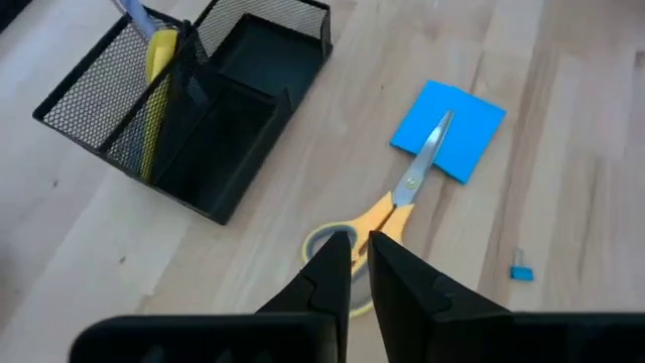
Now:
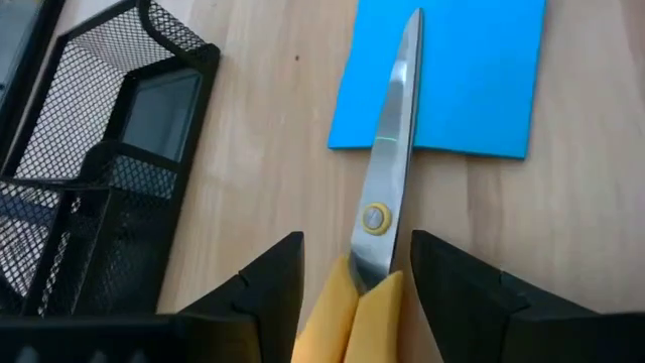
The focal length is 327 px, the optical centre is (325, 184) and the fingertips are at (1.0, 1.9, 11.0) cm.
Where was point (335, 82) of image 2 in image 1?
[401, 111]
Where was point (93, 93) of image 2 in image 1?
[228, 15]
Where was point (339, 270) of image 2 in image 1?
[389, 196]
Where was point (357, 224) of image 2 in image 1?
[401, 182]
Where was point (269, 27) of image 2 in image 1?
[369, 58]
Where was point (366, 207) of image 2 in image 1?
[407, 177]
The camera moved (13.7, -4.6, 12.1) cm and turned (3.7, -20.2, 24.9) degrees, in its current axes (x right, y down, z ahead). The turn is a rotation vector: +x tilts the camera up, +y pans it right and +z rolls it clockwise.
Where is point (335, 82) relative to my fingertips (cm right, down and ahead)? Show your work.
Same point in image 1: (401, 111)
Lens distortion: small
With the camera's turn undone = (401, 111) rotated by (-3.7, 20.2, -24.9) degrees = (492, 69)
Parallax in x = 492 − 335 = 157 px
Pixels from centre = 492 − 325 = 167 px
Depth = (focal length × move right − pixels from centre × move ahead) / parallax = (327 × 13.7 − 167 × 12.1) / 157 = (4479.9 − 2020.7) / 157 = 2459.2 / 157 = 15.7 cm
Right of the camera = (x − centre x) × depth / focal length = (335 − 325) × 15.7 / 327 = 0.5 cm
Down from the camera = (y − centre y) × depth / focal length = (82 − 184) × 15.7 / 327 = -4.9 cm
Offset = (right, down, depth) − fingertips = (0.5, -4.9, 15.7) − (1.0, 1.9, 11.0) = (-0.5, -6.8, 4.7) cm
If I closed now, would that point be between the fingertips? no
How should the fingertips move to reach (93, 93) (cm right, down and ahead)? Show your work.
Same point in image 1: (228, 15)
Lens distortion: small
With the camera's turn undone = (228, 15) rotated by (-3.7, 20.2, -24.9) degrees = (292, 78)
Parallax in x = 292 − 93 = 199 px
Pixels from centre = 292 − 325 = -33 px
Depth = (focal length × move right − pixels from centre × move ahead) / parallax = (327 × 13.7 − (-33) × 12.1) / 199 = (4479.9 − (-399.3)) / 199 = 4879.2 / 199 = 24.5 cm
Right of the camera ≈ -17.6 cm
Down from the camera ≈ -6.9 cm
Offset = (right, down, depth) − fingertips = (-17.6, -6.9, 24.5) − (1.0, 1.9, 11.0) = (-18.6, -8.8, 13.5) cm
If I closed now, would that point be between the fingertips? no
